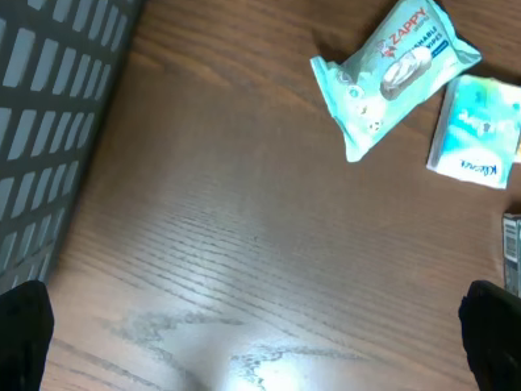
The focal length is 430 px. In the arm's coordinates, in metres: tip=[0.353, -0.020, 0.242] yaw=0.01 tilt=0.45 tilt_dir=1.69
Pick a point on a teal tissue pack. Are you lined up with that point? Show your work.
Teal tissue pack: pixel (487, 103)
Where the gripper would land: (265, 194)
Gap right in the image ~ 0.157 m
Gap up in the image ~ 0.070 m
Image right, in the arm's axes = (cos(yaw), sin(yaw)) = (cos(0.01), sin(0.01)) = (1.000, 0.010)
Image up, in the arm's axes = (-sin(yaw), cos(yaw)) = (-0.010, 1.000)
Move = gap right * image right + gap up * image up = 0.157 * (1.000, 0.010) + 0.070 * (-0.010, 1.000) = (0.156, 0.072) m
New position = tip + move = (0.353, -0.020) + (0.156, 0.072) = (0.509, 0.052) m
Distance to move = sqrt(0.156**2 + 0.072**2) = 0.172 m
Lined up (within 0.02 m)? 0.172 >= 0.02, so no
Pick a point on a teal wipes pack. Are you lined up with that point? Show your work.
Teal wipes pack: pixel (413, 55)
Where the gripper would land: (265, 194)
Gap right in the image ~ 0.102 m
Gap up in the image ~ 0.102 m
Image right, in the arm's axes = (cos(yaw), sin(yaw)) = (cos(0.01), sin(0.01)) = (1.000, 0.010)
Image up, in the arm's axes = (-sin(yaw), cos(yaw)) = (-0.010, 1.000)
Move = gap right * image right + gap up * image up = 0.102 * (1.000, 0.010) + 0.102 * (-0.010, 1.000) = (0.101, 0.103) m
New position = tip + move = (0.353, -0.020) + (0.101, 0.103) = (0.454, 0.083) m
Distance to move = sqrt(0.101**2 + 0.103**2) = 0.144 m
Lined up (within 0.02 m)? 0.144 >= 0.02, so no
